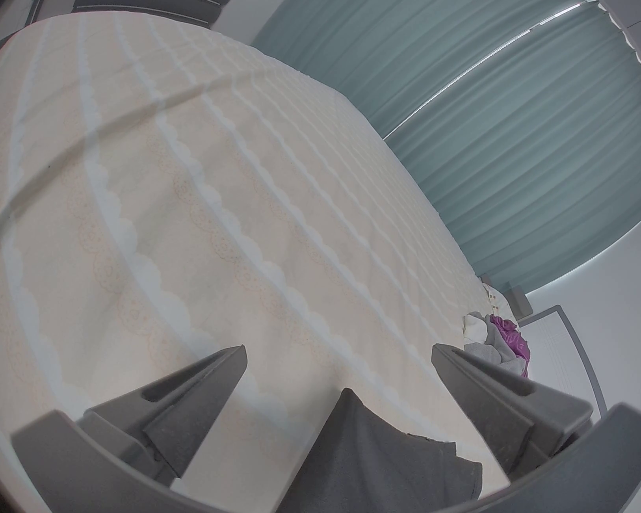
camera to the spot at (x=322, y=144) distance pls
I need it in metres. 0.371 m
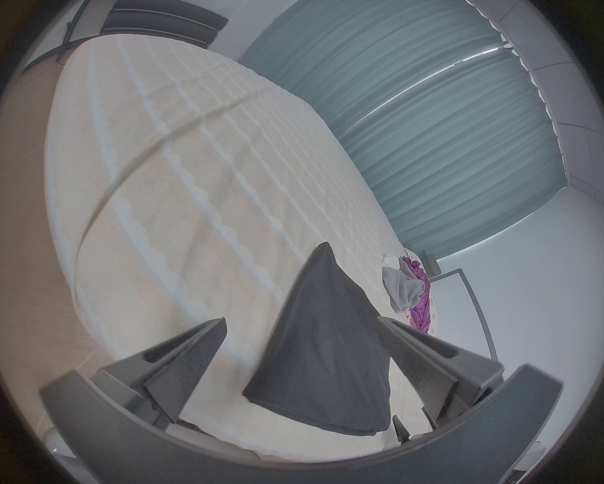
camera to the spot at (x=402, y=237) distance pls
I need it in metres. 1.628 m
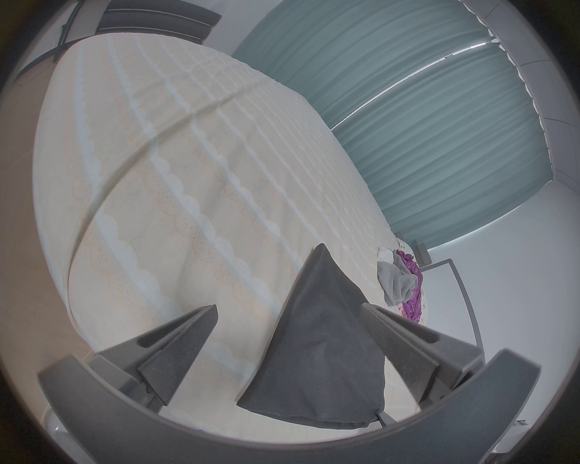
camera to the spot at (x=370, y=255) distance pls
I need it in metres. 0.486 m
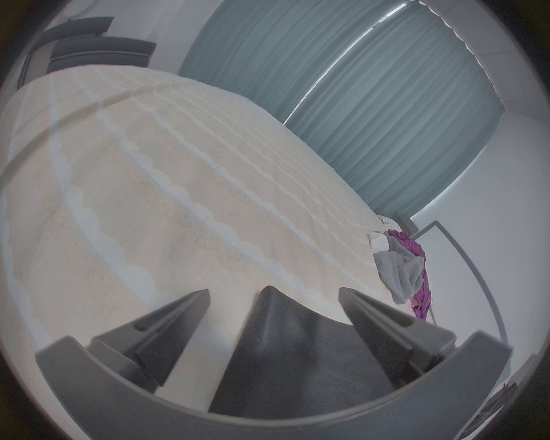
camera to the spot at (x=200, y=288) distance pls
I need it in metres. 0.089 m
